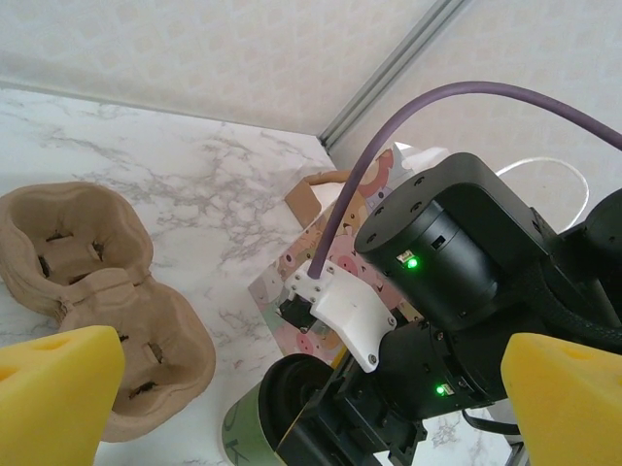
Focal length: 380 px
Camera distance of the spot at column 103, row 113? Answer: 50.6 cm
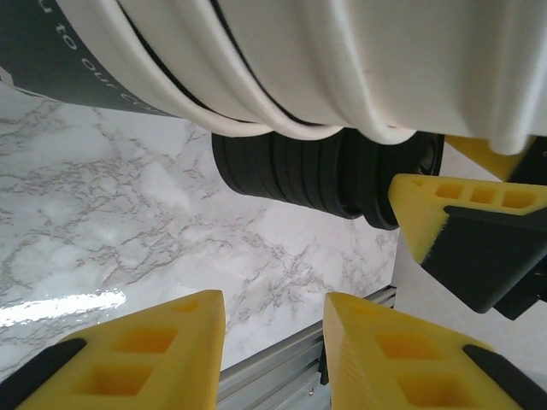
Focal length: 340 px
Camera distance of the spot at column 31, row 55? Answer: 8.0 cm
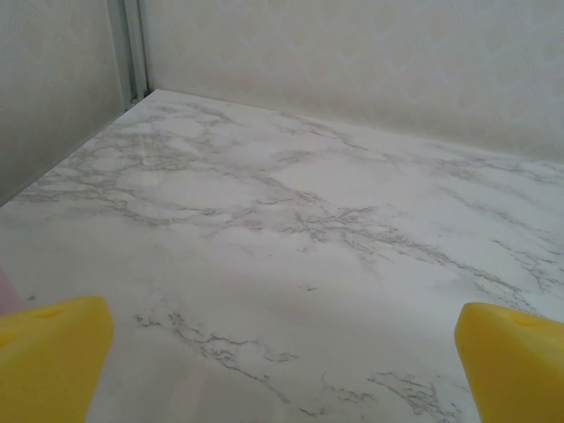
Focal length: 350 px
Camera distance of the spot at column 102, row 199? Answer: 28.2 cm
